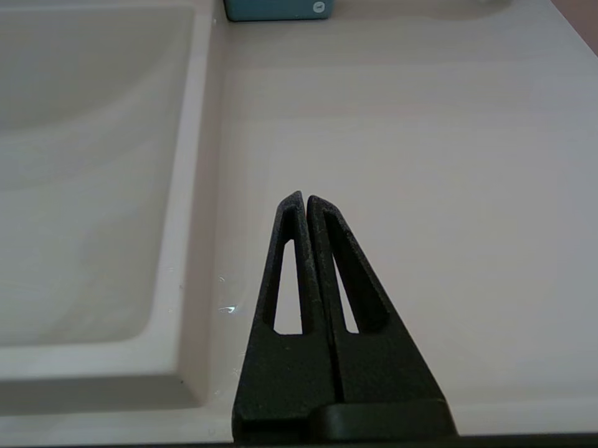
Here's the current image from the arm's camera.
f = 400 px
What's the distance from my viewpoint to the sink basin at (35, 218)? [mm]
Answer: 346
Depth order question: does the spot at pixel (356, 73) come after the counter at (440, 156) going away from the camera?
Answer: Yep.
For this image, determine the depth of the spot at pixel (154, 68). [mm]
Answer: 379
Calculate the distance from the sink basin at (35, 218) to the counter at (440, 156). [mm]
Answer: 356
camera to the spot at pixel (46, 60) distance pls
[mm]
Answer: 370
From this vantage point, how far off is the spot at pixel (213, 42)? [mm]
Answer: 342
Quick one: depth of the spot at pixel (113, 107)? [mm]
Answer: 395
